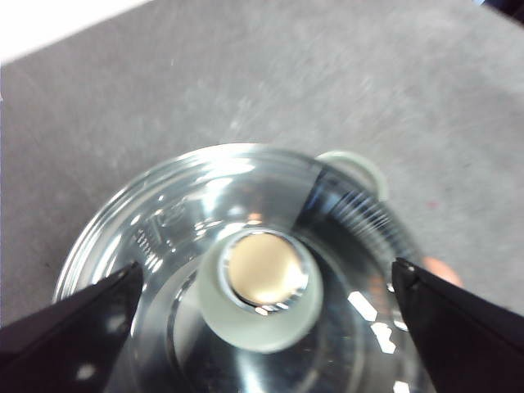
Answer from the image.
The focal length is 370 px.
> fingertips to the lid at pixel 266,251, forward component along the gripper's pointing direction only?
About 6.3 cm.
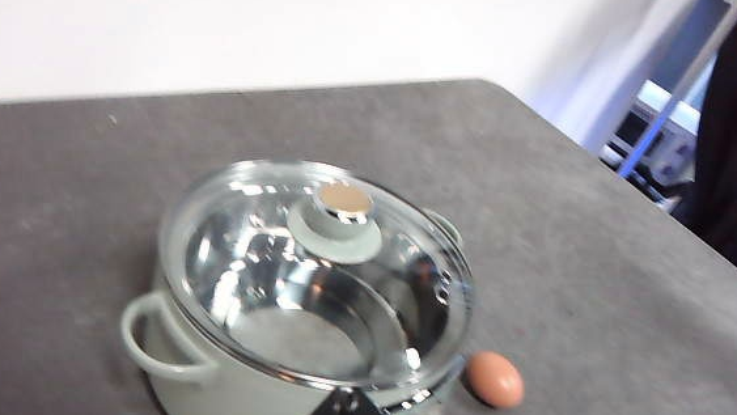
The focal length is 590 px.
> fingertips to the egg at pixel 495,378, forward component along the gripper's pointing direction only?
About 36.8 cm.
